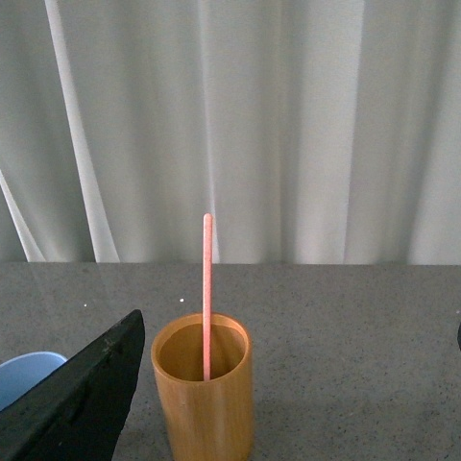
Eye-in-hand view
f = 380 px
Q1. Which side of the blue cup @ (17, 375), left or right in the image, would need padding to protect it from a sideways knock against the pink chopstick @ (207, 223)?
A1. Right.

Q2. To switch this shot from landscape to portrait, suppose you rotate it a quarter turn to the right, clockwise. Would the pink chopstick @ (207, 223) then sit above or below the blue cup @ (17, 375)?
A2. Below.

